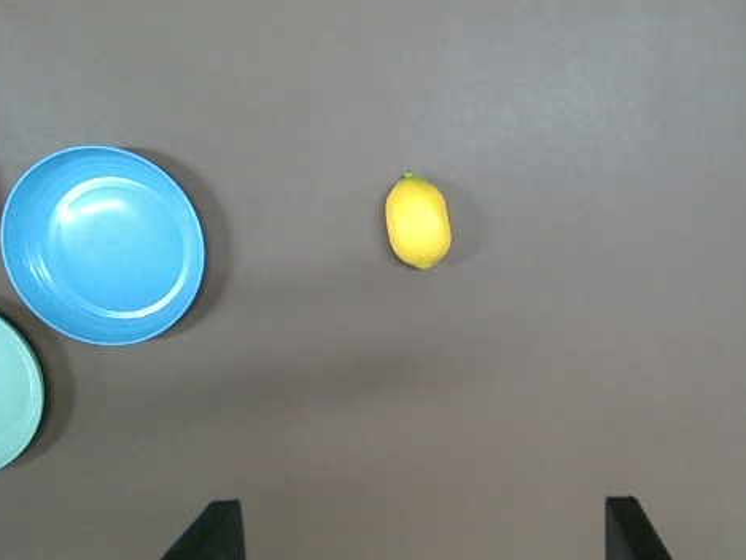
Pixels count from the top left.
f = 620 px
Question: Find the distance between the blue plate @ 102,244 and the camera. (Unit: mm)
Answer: 617 millimeters.

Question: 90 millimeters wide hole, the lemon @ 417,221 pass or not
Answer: Yes.

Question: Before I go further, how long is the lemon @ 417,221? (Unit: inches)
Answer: 3.5 inches.

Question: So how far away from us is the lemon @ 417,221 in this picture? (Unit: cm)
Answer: 56.7 centimeters.

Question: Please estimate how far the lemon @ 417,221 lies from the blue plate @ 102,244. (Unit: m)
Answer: 0.327 meters.

